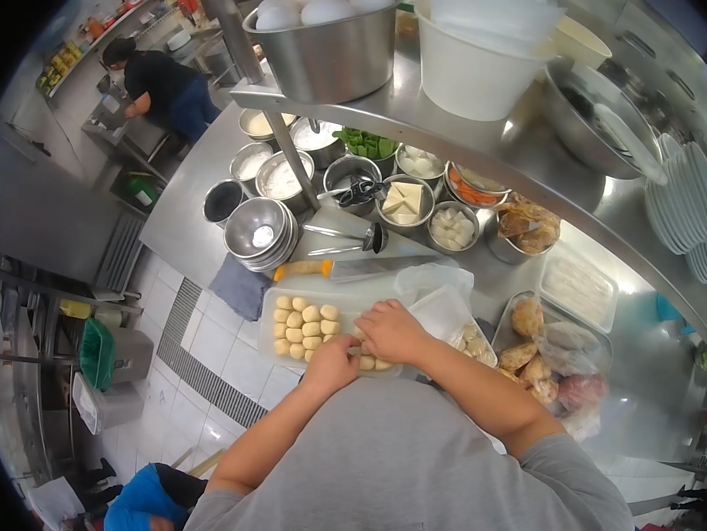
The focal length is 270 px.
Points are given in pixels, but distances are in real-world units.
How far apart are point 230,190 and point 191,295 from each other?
108.0 centimetres

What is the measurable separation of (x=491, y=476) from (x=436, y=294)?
41.4 cm

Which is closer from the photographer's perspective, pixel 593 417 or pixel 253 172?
pixel 593 417

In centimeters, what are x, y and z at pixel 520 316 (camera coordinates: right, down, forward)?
(37.9, 11.2, 52.7)

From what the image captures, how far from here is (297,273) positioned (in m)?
0.60

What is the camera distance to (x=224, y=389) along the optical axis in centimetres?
125.4

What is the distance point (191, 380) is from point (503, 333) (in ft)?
5.28

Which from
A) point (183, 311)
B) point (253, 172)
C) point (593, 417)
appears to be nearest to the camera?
point (593, 417)

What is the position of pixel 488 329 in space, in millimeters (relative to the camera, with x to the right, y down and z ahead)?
(307, 145, 556)

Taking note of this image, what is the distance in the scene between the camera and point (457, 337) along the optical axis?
0.53 m

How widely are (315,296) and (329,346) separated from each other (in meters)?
0.16

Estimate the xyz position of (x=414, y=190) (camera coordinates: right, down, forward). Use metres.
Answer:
(0.136, -0.169, 0.585)

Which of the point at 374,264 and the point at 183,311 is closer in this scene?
the point at 374,264

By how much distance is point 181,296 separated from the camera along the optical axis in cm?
143.3

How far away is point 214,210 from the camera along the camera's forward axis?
662 millimetres

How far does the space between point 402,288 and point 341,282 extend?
0.14m

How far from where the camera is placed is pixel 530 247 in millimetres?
496

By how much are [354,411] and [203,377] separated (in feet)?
4.55

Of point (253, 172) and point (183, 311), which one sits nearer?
point (253, 172)

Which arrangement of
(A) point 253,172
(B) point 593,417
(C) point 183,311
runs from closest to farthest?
(B) point 593,417
(A) point 253,172
(C) point 183,311

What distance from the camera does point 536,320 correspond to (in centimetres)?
49.0

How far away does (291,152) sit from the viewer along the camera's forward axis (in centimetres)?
45.1

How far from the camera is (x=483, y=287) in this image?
62.6 cm
